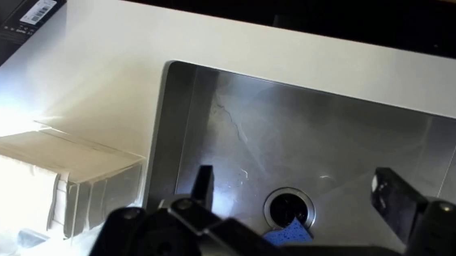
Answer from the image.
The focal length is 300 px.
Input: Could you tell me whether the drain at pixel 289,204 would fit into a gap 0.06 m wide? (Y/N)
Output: N.
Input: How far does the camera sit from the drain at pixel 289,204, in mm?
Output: 696 mm.
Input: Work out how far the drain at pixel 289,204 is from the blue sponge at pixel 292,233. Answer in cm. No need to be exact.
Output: 7 cm.
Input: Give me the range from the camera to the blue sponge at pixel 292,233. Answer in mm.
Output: 690 mm.
